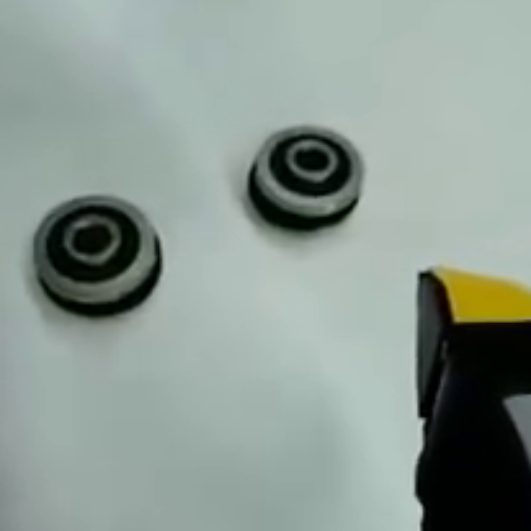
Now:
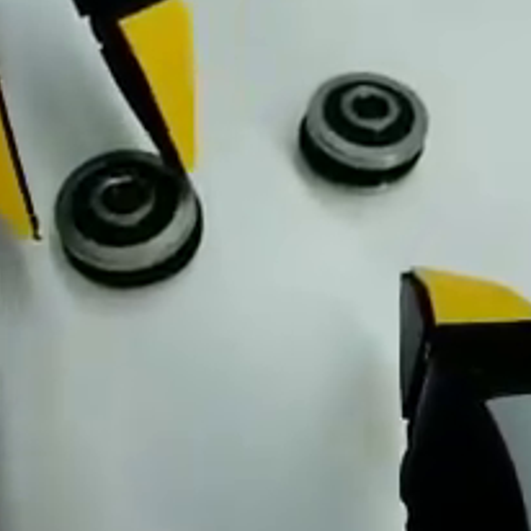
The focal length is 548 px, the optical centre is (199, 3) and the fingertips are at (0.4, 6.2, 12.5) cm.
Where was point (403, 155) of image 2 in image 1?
[341, 202]
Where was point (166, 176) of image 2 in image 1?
[130, 220]
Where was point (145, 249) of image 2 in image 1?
[111, 284]
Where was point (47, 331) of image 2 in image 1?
[22, 352]
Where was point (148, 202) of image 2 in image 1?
[114, 243]
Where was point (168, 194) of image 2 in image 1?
[132, 237]
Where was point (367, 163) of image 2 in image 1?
[308, 211]
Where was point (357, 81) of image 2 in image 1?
[301, 135]
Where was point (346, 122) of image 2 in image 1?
[290, 173]
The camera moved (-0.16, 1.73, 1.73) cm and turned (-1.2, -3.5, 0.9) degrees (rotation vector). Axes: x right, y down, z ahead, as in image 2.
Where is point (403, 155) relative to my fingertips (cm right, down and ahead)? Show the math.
Same point in image 1: (341, 202)
Lens distortion: too large to triangulate
Estimated depth ≈ 16.0 cm
Right of the camera ≈ 6.5 cm
Down from the camera ≈ 4.8 cm
From the fingertips = (right, down, depth) - fingertips = (6.5, 4.8, 16.0) - (0.4, 6.2, 12.5) = (6.1, -1.4, 3.5) cm
Between the fingers? no
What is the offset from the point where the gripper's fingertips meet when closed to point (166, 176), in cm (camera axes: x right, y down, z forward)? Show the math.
Same point in image 1: (130, 220)
Lens distortion: too large to triangulate
Estimated depth ≈ 15.6 cm
Right of the camera ≈ -1.0 cm
Down from the camera ≈ 5.1 cm
From the fingertips = (right, down, depth) - fingertips = (-1.0, 5.1, 15.6) - (0.4, 6.2, 12.5) = (-1.4, -1.1, 3.1) cm
Between the fingers? no
